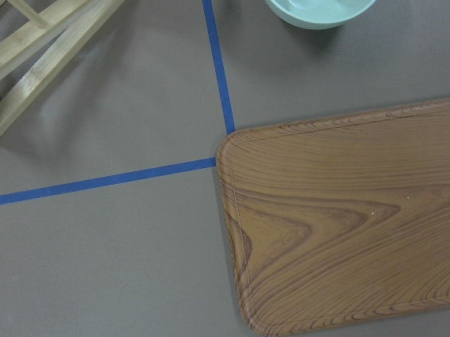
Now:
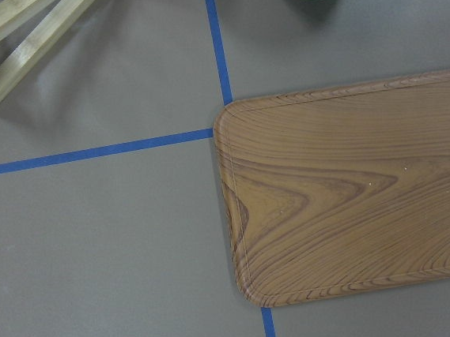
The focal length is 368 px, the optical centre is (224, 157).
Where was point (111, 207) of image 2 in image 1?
[115, 237]
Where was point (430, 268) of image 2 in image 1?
[433, 297]
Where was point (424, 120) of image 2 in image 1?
[426, 149]
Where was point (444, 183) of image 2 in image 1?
[446, 212]
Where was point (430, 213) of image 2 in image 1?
[433, 242]
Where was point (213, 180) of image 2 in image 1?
[217, 209]
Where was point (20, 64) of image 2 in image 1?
[24, 95]
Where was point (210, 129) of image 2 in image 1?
[213, 159]
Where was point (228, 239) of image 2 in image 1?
[231, 269]
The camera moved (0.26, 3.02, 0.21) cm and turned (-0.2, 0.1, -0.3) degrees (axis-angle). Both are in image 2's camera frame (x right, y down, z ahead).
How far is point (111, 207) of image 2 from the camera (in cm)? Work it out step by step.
Match in image 1: (115, 237)
Lens distortion: small
Corrected for the turn = (115, 237) rotated by (0.2, -0.1, 0.3) degrees = (114, 235)
Shift in y = 235 - 207 = 28 px
Pixels from centre = 235 - 157 = 78 px
Depth = (focal length × move down - pixels from centre × move ahead) / shift = (368 × 3.02 - 78 × 0.21) / 28 = (1111.36 - 16.38) / 28 = 1094.98 / 28 = 39.1 cm
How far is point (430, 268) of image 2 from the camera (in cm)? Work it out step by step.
Match in image 1: (433, 297)
Lens distortion: small
Corrected for the turn = (433, 297) rotated by (0.2, -0.1, 0.3) degrees = (431, 296)
Shift in y = 296 - 268 = 28 px
Pixels from centre = 296 - 157 = 139 px
Depth = (focal length × move down - pixels from centre × move ahead) / shift = (368 × 3.02 - 139 × 0.21) / 28 = (1111.36 - 29.19) / 28 = 1082.17 / 28 = 38.6 cm
